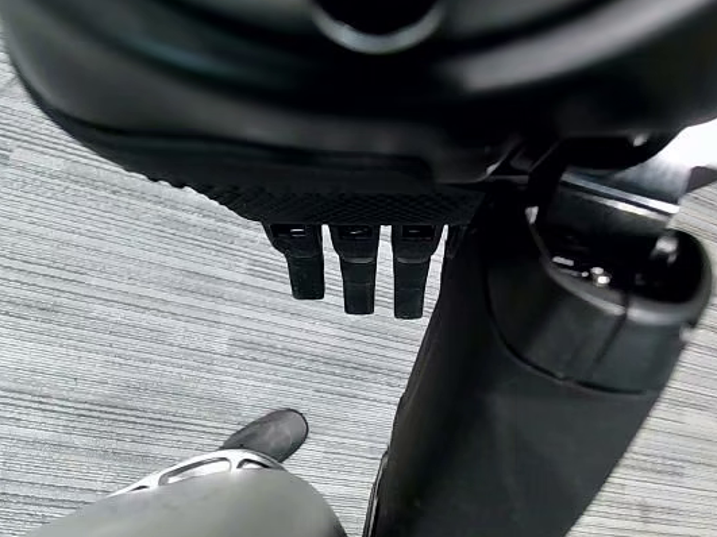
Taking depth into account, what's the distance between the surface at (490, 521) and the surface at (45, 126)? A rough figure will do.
About 69 cm.
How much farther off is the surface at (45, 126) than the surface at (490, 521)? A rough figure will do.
About 50 cm.
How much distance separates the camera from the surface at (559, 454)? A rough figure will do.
About 6 cm.
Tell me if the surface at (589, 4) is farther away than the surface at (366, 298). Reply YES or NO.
NO.
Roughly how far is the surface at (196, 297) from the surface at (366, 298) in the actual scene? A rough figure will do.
About 44 cm.
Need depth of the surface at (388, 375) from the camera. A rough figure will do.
About 59 cm.
